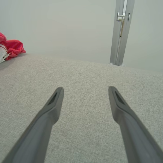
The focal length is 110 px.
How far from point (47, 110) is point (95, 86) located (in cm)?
18.6

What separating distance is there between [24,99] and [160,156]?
237mm

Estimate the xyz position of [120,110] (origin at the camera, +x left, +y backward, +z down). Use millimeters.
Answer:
(-28, -79, 21)

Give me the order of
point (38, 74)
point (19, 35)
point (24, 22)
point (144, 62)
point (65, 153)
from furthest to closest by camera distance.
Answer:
point (19, 35) > point (24, 22) > point (144, 62) > point (38, 74) > point (65, 153)

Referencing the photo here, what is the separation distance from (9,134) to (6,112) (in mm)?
49

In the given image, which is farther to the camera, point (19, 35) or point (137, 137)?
point (19, 35)

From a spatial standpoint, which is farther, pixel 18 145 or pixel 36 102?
pixel 36 102

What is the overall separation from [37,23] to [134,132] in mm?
848

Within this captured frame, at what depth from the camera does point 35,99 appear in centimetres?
23.1

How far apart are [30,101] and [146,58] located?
1.948ft

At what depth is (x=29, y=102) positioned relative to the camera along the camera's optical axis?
224mm

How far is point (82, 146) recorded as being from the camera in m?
0.15

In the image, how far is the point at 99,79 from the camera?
0.925ft

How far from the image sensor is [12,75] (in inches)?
12.40

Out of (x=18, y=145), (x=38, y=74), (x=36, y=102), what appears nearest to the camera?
(x=18, y=145)

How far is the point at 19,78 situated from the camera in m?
0.30

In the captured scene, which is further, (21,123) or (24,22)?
(24,22)

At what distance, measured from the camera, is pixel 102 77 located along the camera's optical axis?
0.967 ft

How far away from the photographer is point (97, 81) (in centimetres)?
27.5

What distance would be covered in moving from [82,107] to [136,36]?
20.33 inches

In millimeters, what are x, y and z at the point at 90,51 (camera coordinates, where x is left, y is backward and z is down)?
(-55, -690, -185)

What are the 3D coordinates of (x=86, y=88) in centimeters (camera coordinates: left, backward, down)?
(-1.2, -25.1, 1.7)

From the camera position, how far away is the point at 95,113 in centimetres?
19.5
